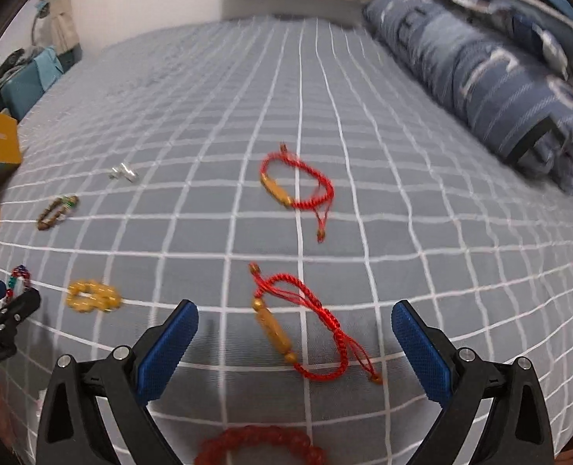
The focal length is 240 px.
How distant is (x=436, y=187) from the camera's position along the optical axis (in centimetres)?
20.7

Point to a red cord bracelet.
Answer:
(302, 333)

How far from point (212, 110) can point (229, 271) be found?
254mm

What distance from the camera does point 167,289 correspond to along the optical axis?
145mm

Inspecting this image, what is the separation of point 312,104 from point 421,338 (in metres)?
0.333

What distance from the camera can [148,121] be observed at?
0.283 meters

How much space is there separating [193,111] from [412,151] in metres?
0.302

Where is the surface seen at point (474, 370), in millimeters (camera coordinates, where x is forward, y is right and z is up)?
(50, 60, -45)

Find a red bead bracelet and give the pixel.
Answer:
(264, 457)

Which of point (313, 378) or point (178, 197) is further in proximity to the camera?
point (178, 197)

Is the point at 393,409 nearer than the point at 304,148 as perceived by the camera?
Yes

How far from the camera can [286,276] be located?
0.156 meters

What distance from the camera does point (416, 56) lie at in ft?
1.368

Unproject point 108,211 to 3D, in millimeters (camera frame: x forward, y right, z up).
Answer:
(179, -167, 20)

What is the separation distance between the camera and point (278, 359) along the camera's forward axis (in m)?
0.126

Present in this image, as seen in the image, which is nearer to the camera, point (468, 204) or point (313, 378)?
point (313, 378)

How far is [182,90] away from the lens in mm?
356

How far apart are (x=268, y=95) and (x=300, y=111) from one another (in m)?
0.077

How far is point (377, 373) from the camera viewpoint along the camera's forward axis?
0.395 feet
